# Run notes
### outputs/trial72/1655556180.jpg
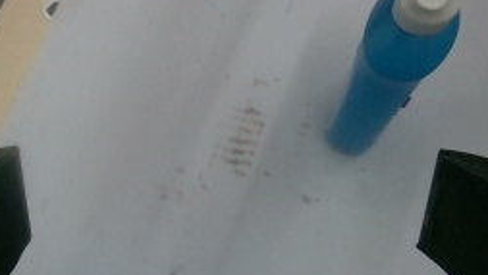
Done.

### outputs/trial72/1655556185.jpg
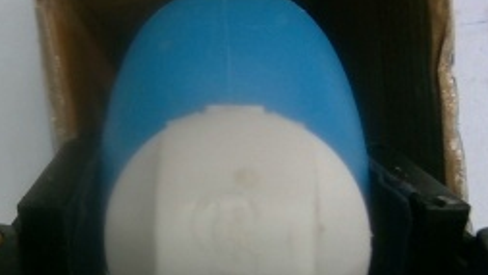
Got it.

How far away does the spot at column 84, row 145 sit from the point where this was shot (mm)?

88

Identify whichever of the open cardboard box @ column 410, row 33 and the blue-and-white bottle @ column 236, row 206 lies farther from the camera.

open cardboard box

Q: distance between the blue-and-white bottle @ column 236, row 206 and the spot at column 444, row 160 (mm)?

58

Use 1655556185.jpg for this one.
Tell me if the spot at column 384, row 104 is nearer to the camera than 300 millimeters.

yes

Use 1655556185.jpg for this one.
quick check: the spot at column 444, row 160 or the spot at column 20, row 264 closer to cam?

spot at column 20, row 264

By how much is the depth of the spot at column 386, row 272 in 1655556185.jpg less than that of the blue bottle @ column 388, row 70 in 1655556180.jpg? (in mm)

192

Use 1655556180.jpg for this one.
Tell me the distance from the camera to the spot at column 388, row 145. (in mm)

427

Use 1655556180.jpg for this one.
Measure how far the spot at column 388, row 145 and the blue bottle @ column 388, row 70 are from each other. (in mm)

164

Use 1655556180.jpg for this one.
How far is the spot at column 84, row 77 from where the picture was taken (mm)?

455

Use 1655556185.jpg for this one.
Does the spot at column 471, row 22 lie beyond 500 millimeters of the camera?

no

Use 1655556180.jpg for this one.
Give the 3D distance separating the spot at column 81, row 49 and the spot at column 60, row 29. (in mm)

41

